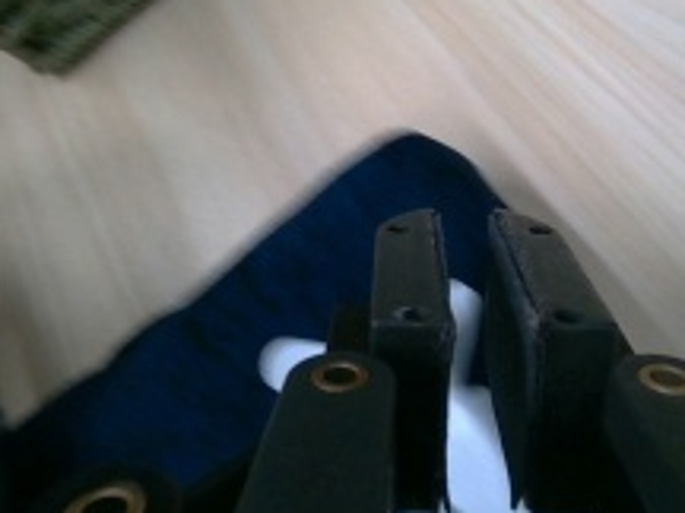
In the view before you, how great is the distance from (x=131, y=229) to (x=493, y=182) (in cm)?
10.3

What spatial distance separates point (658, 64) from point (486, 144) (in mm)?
40

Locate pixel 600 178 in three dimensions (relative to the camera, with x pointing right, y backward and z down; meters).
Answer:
(0.055, -0.141, -0.016)

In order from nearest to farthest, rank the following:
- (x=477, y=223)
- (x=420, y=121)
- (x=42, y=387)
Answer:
1. (x=477, y=223)
2. (x=420, y=121)
3. (x=42, y=387)

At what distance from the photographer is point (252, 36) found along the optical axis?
19.6cm

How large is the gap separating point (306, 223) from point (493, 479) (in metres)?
0.072

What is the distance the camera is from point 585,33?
15.1cm

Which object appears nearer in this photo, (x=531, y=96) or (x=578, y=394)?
(x=578, y=394)

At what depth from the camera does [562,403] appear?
72mm

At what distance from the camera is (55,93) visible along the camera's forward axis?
0.747ft

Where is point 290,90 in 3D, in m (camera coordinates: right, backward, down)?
(-0.014, -0.185, -0.045)

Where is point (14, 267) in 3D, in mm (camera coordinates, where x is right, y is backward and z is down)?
(-98, -215, 3)

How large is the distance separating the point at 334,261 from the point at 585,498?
0.281 feet

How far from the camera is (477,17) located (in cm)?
16.5

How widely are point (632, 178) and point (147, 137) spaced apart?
13.5 cm

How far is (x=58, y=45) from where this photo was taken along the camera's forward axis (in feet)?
0.709

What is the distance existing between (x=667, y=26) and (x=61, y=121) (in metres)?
0.178

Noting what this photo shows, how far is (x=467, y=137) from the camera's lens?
0.158 m

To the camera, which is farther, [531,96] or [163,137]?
[163,137]

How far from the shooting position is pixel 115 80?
0.709ft

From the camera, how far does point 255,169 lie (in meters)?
0.183

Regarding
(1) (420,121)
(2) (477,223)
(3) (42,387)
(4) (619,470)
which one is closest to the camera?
(4) (619,470)

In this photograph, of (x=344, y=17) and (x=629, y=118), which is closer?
(x=629, y=118)
